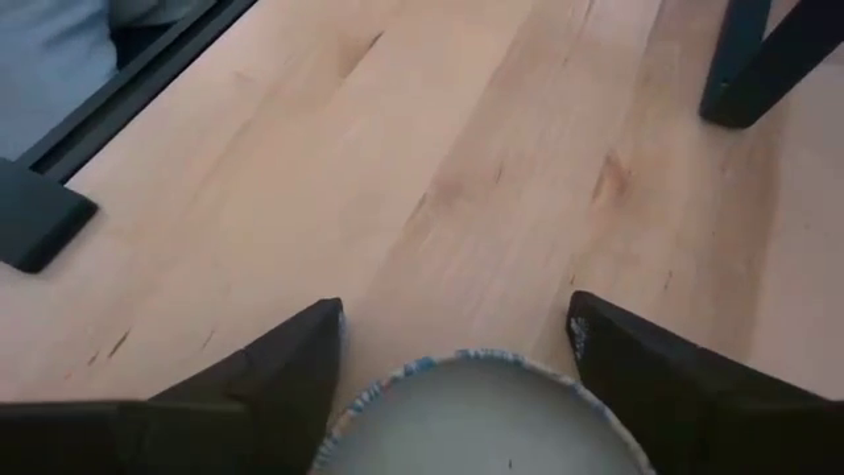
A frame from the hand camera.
* **viewer distance to the small white candle at [482, 416]:** 6.9 cm.
